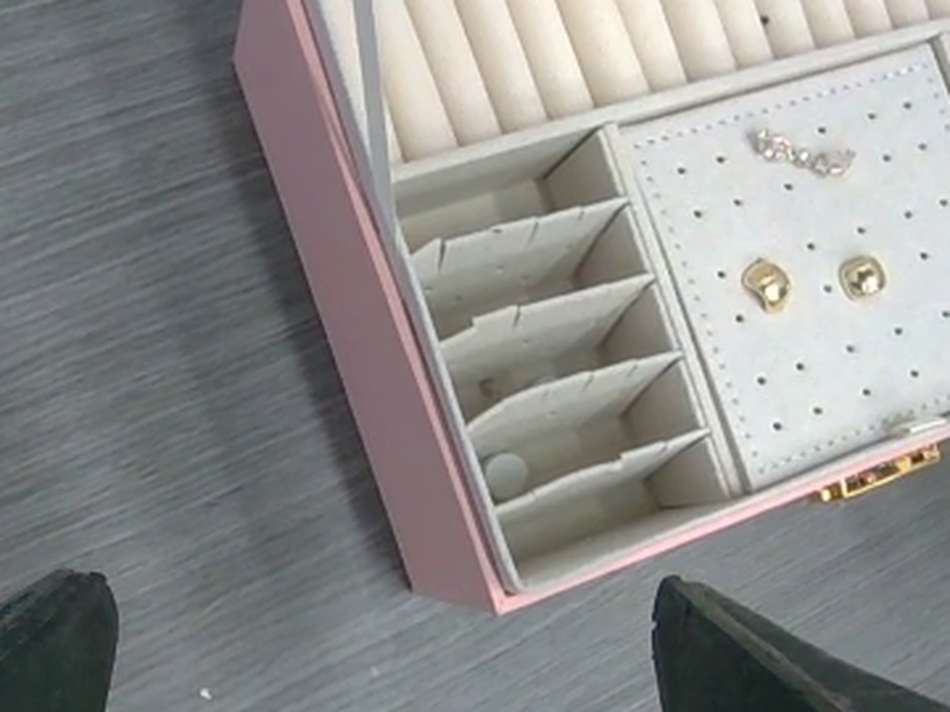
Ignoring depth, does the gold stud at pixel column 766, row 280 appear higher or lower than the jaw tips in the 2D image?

higher

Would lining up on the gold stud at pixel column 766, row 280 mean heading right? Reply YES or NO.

YES

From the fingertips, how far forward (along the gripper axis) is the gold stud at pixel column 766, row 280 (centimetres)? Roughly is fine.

12 cm

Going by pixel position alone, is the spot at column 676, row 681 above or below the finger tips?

below

